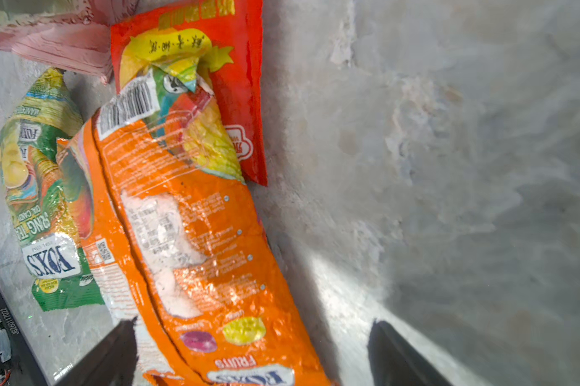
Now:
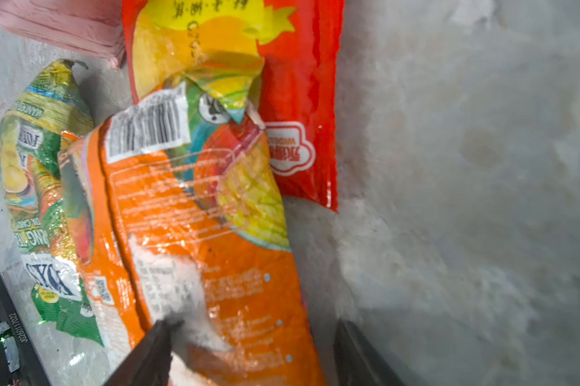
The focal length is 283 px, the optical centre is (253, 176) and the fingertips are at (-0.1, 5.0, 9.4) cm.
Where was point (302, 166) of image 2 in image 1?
[244, 156]
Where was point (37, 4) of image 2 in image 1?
[46, 39]
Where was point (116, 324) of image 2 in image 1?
[118, 277]
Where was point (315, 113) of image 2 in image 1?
[250, 118]
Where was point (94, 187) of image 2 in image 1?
[90, 162]
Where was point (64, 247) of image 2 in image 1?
[62, 221]
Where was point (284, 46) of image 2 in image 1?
[227, 73]
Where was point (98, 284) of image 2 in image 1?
[100, 247]
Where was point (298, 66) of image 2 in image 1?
[237, 86]
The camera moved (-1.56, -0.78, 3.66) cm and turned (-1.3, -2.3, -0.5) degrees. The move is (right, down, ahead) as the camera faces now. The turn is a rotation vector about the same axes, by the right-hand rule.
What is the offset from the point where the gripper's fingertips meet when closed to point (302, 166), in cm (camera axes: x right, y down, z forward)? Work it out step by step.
In image 1: (244, 156)
Lens distortion: small
With the camera's turn undone = (244, 156) rotated by (1.3, 2.3, 0.5) degrees = (256, 150)
Parallax in x = 256 - 302 = -46 px
Pixels from centre = 256 - 253 = 3 px
Depth = (focal length · move right - pixels from centre · move ahead) / parallax = (283 · (-1.56) - 3 · 3.66) / (-46) = (-441.48 - 10.98) / (-46) = -452.46 / (-46) = 9.8 cm
Right of the camera = (x - centre x) · depth / focal length = (302 - 253) · 9.8 / 283 = 1.7 cm
Down from the camera = (y - centre y) · depth / focal length = (166 - 176) · 9.8 / 283 = -0.3 cm
From the fingertips = (right, down, depth) - fingertips = (1.7, -0.3, 9.8) - (-0.1, 5.0, 9.4) = (1.8, -5.3, 0.4) cm
Between the fingers? no
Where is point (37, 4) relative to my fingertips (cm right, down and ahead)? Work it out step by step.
In image 1: (46, 39)
Lens distortion: small
With the camera's turn undone = (46, 39) rotated by (1.3, 2.3, 0.5) degrees = (62, 33)
Parallax in y = 33 - 4 = 29 px
Pixels from centre = 33 - 176 = -143 px
Depth = (focal length · move down - pixels from centre · move ahead) / parallax = (283 · (-0.78) - (-143) · 3.66) / 29 = (-220.74 - (-523.38)) / 29 = 302.64 / 29 = 10.4 cm
Right of the camera ≈ -7.9 cm
Down from the camera ≈ -6.0 cm
From the fingertips = (right, down, depth) - fingertips = (-7.9, -6.0, 10.4) - (-0.1, 5.0, 9.4) = (-7.8, -11.0, 1.0) cm
Between the fingers? no
